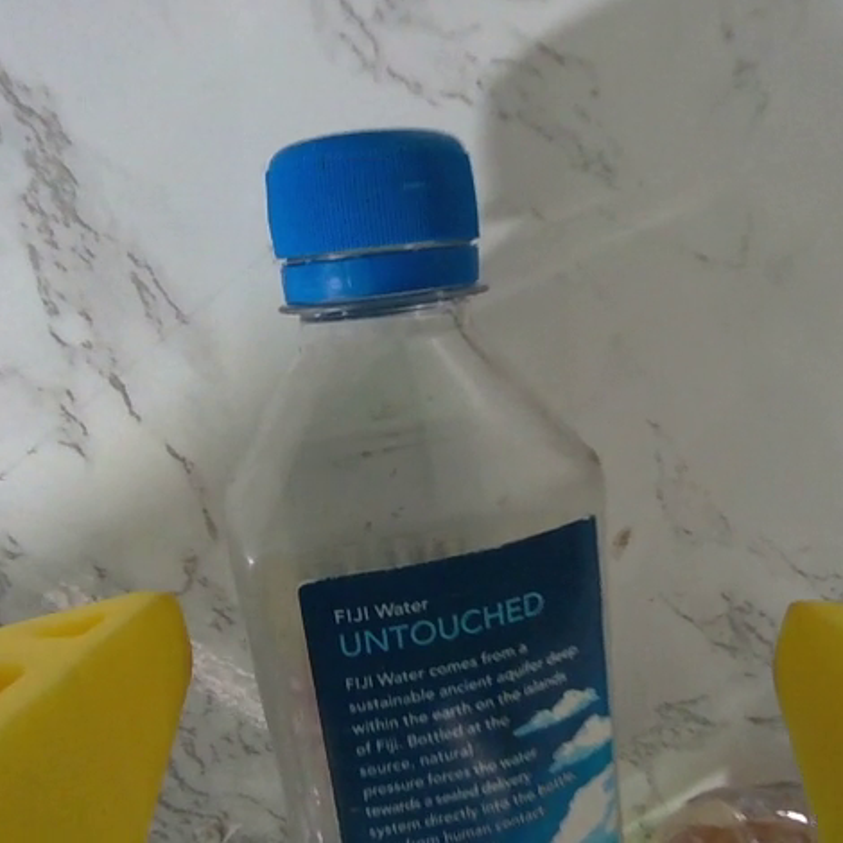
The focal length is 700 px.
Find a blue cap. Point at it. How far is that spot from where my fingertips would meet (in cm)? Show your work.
Where the fingertips would meet: at (478, 628), depth: about 9.5 cm
Blue cap: at (372, 210), depth: about 8.9 cm
Forward = object depth - fingertip depth = 8.9 - 9.5 = -0.6 cm
Right of the fingertips: about -1.4 cm
Down from the fingertips: about -5.5 cm
Straight-line distance = sqrt(forward^2 + right^2 + down^2) = sqrt((-0.6)^2 + (-1.4)^2 + (-5.5)^2) = 5.7 cm
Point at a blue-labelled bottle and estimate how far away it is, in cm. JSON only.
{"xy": [415, 510], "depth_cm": 9.0}
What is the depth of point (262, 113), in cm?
12.4
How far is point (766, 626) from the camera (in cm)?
17.3
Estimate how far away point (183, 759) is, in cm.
13.7
